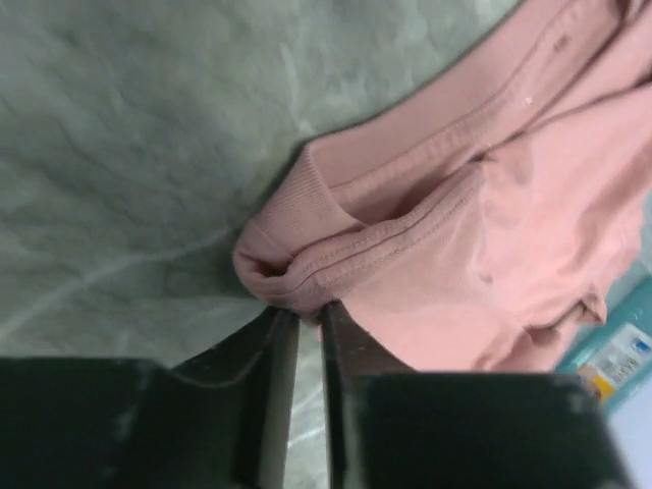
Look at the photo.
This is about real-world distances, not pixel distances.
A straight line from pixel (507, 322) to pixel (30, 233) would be 0.274 m long.
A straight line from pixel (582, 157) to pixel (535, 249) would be 0.057 m long.
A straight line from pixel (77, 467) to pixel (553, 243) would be 0.267 m long.
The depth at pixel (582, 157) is 0.204 m.
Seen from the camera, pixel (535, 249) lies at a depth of 0.233 m.
